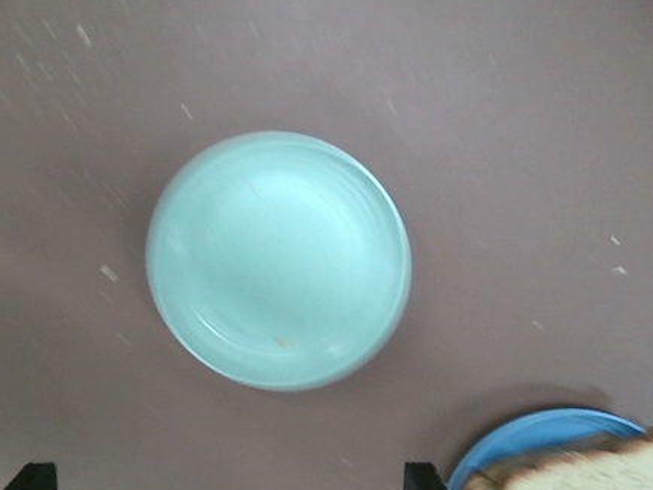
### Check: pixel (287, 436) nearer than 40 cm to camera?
No.

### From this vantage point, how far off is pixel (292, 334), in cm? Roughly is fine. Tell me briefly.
Somewhere near 48 cm.

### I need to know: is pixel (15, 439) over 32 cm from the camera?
Yes.

